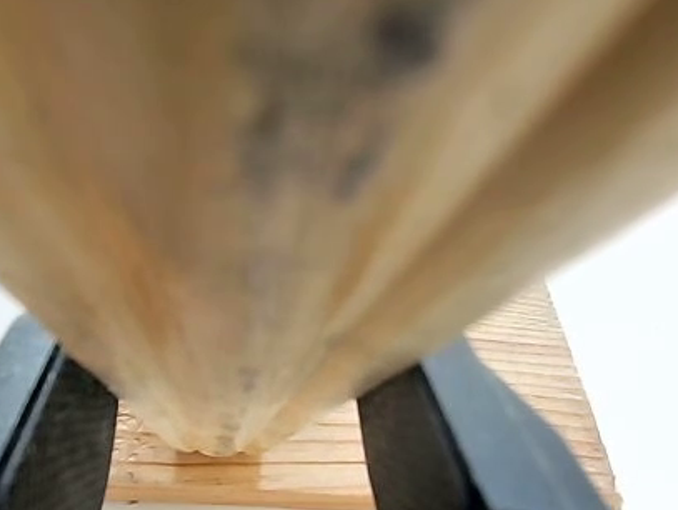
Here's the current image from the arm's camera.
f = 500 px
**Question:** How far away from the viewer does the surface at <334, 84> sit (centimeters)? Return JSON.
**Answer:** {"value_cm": 3.4}

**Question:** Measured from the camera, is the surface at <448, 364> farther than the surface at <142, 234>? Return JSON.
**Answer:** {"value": true}

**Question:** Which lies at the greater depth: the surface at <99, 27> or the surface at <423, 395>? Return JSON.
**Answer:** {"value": "surface at <423, 395>"}

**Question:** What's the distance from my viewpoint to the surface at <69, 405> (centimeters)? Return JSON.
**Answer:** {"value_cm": 6.3}

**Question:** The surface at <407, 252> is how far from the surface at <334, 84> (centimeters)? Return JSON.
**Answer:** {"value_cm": 2.0}

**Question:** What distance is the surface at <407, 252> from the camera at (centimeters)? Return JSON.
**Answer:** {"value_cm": 4.9}

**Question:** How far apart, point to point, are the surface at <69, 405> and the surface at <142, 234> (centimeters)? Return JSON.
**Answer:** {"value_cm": 3.6}

